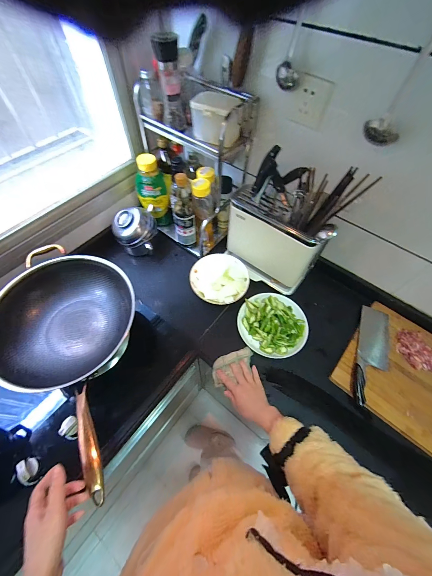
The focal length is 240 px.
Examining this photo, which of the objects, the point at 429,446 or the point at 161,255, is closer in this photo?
the point at 429,446

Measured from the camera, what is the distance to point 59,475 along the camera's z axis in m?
0.368

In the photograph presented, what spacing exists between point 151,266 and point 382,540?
2.603 feet

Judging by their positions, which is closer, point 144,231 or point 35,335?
point 35,335

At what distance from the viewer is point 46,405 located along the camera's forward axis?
5.066ft

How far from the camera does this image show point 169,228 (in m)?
0.958

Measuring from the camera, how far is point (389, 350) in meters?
0.669

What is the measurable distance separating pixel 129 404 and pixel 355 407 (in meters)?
0.591

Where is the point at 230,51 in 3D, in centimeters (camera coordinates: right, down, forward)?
(3.2, -53.0, 54.3)

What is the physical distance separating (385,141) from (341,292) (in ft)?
1.369

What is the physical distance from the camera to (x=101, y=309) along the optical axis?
2.158 feet

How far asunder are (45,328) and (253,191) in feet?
2.142

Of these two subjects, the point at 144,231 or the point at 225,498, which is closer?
the point at 225,498

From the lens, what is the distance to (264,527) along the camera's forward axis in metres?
0.213

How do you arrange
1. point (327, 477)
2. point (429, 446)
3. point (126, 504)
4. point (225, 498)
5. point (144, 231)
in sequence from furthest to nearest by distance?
point (126, 504) → point (144, 231) → point (429, 446) → point (327, 477) → point (225, 498)

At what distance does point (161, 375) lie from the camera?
73.4 cm

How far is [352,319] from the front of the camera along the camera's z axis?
2.382ft

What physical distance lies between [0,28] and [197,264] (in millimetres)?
955

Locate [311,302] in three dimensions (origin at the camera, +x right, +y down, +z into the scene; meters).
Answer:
(0.302, 0.046, 0.764)

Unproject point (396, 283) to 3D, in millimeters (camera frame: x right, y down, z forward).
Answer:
(525, -14, 703)

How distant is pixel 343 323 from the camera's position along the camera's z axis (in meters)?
0.724

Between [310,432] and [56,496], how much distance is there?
1.368ft

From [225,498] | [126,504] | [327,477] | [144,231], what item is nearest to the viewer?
[225,498]
